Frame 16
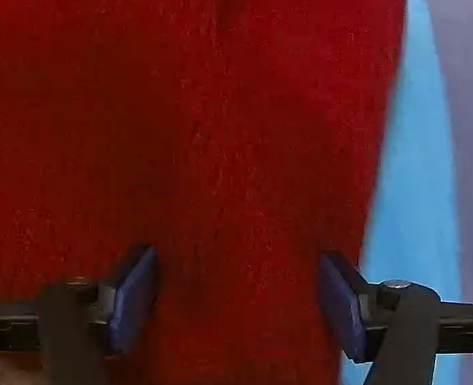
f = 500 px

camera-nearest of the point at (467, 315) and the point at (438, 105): point at (467, 315)
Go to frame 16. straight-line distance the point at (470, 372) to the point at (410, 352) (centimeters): 14
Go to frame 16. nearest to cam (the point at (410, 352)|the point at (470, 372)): point at (410, 352)
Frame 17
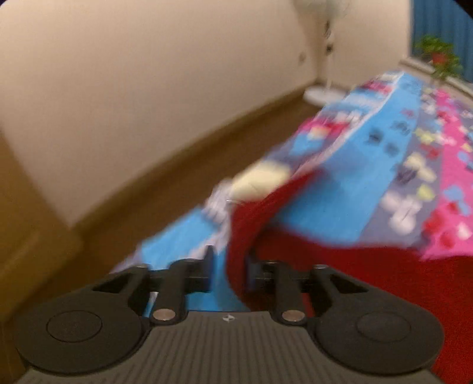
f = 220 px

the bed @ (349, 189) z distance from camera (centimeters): 28
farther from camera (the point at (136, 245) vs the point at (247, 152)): point at (247, 152)
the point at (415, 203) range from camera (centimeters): 25
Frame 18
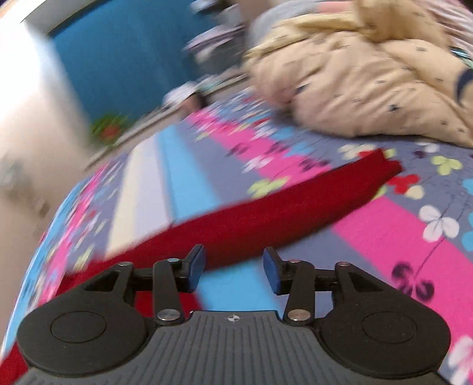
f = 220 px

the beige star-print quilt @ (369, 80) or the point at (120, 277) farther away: beige star-print quilt @ (369, 80)
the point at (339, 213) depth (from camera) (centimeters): 29
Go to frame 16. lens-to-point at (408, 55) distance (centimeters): 28
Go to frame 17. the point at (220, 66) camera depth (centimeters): 106
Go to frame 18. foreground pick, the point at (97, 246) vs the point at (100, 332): point at (100, 332)
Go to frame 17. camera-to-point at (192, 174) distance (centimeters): 113
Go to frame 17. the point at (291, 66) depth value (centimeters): 139
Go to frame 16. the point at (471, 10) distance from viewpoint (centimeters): 31
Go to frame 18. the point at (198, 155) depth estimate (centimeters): 73
